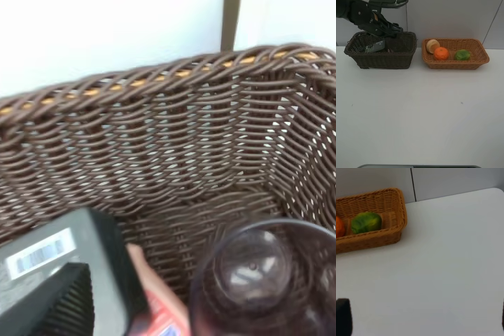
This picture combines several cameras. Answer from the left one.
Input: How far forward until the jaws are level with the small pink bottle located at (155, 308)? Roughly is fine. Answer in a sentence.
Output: For the fingertips to be even with the small pink bottle located at (155, 308), the arm must advance 7 cm.
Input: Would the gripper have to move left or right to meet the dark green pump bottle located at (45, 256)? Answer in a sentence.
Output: To bring the tool in line with the dark green pump bottle located at (45, 256), nudge it left.
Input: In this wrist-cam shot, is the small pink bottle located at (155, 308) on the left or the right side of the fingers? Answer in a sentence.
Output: Horizontally, the small pink bottle located at (155, 308) is offset from the gripper to the left.
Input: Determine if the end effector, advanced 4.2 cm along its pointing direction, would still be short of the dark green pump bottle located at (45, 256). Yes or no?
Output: yes
